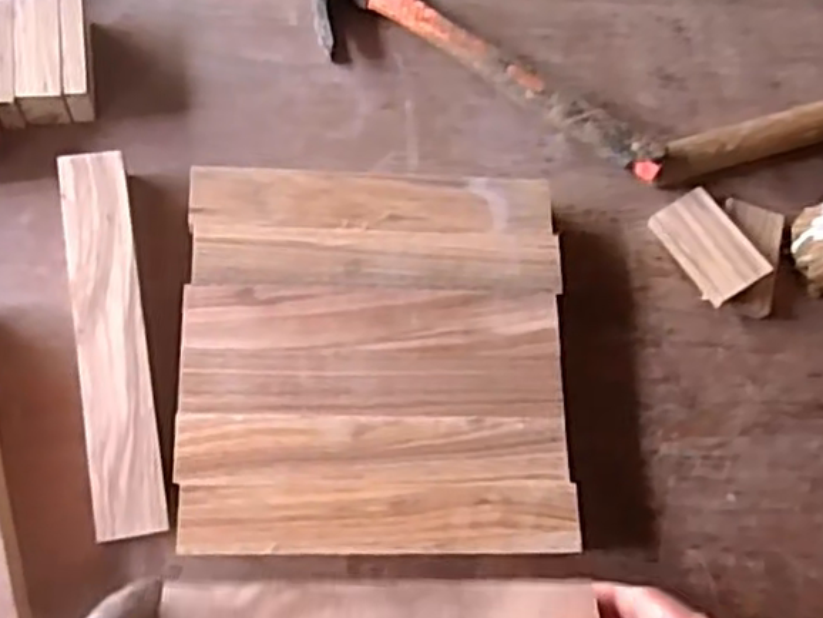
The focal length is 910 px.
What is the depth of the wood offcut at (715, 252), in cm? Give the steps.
Edges: (647, 226), (776, 270)
Real size: about 9.9 cm
Apparent size = sqrt((776 - 647)^2 + (270 - 226)^2) = 136 px
Depth = focal length * real size / apparent size = 910 * 9.9 / 136 = 66.2 cm
